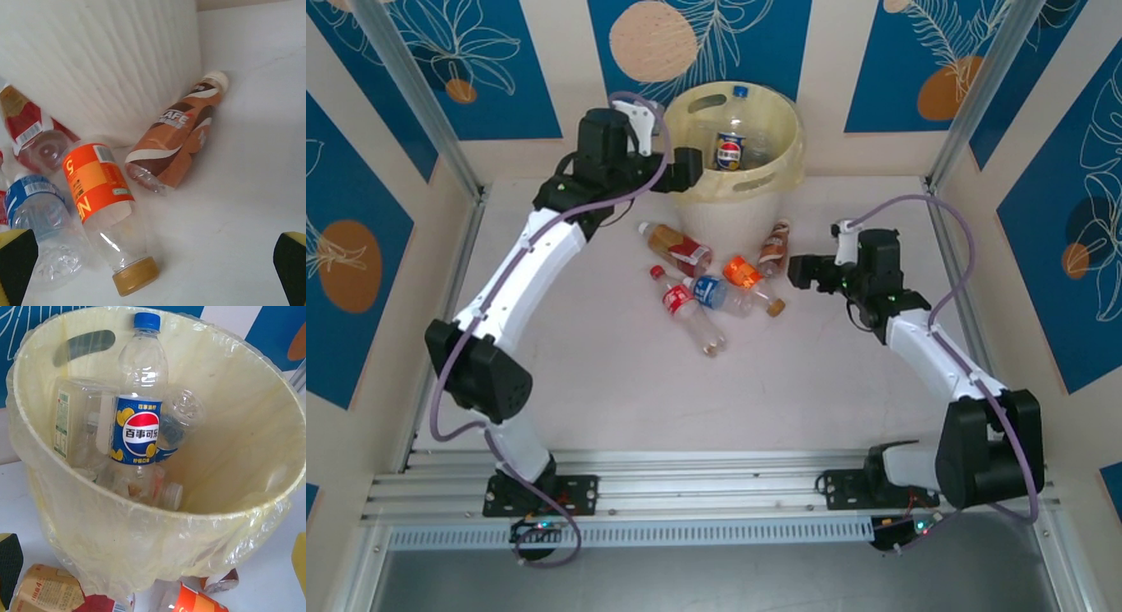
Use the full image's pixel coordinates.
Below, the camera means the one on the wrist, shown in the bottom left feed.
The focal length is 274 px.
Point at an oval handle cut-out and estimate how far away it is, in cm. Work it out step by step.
Pixel: (85, 346)
Opposite edges: (79, 335), (86, 354)
Apparent span = sqrt((86 - 79)**2 + (354 - 335)**2) = 20 px
True span ~ 2.4 cm
Distance = focal length * true span / apparent span = 274 * 2.4 / 20 = 32.9 cm
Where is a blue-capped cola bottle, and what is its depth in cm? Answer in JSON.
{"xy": [139, 411], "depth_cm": 30.5}
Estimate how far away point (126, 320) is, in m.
0.317
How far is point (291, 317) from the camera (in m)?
0.513
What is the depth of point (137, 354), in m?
0.314
